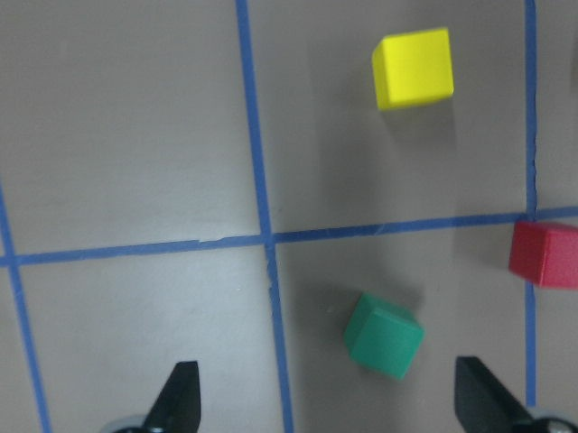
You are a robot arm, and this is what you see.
Input: How far the fingers are from the red block? Tell me briefly.
Output: It's 26.5 cm.
